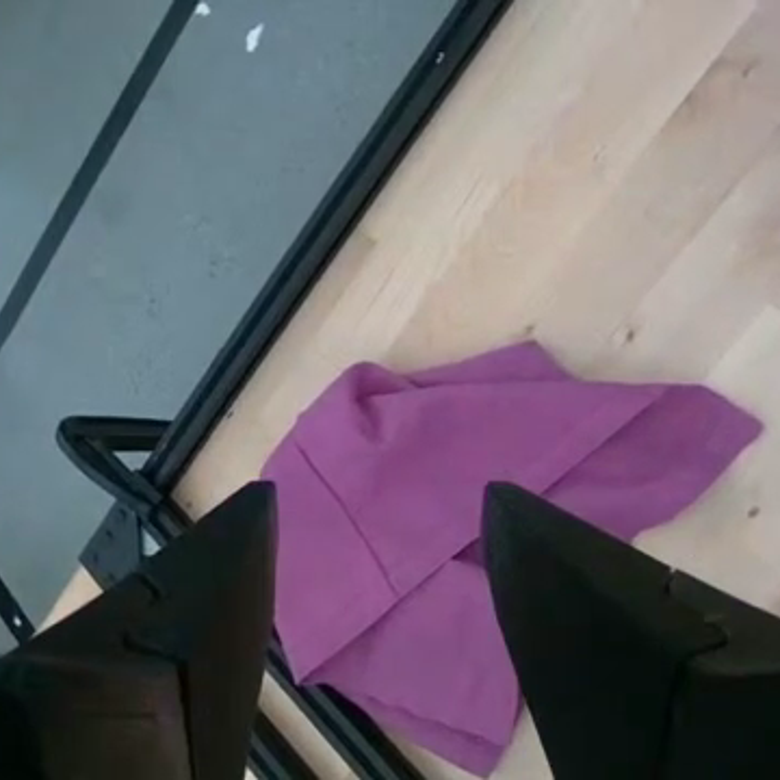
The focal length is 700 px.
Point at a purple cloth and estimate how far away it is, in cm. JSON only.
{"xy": [388, 458], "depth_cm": 37.5}
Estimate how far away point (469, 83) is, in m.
0.40
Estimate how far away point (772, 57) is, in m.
0.34
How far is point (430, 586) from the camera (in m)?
0.36
